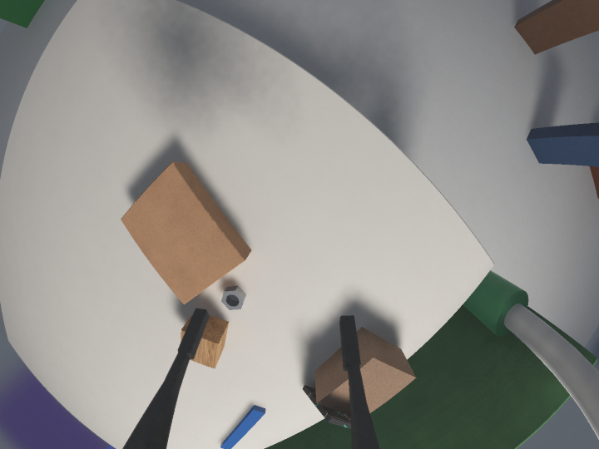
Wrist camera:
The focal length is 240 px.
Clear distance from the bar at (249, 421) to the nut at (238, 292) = 21.1 cm
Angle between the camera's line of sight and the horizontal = 78°
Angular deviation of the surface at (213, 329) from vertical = 0°
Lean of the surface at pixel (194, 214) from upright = 90°
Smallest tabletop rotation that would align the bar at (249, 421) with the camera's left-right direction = 63°
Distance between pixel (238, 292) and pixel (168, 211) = 12.0 cm
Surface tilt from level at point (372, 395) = 0°
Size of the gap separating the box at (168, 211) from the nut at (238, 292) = 1.8 cm
